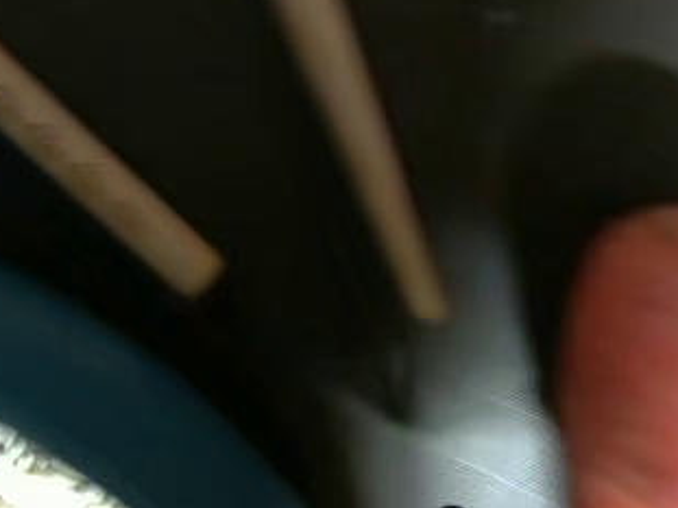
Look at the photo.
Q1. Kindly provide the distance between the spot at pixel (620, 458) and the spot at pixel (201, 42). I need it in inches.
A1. 2.8 inches

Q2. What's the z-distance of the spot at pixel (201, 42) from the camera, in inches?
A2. 3.7 inches

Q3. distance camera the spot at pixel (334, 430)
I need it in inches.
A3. 4.3 inches

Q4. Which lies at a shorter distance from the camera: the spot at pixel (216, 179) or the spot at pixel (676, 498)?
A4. The spot at pixel (676, 498)

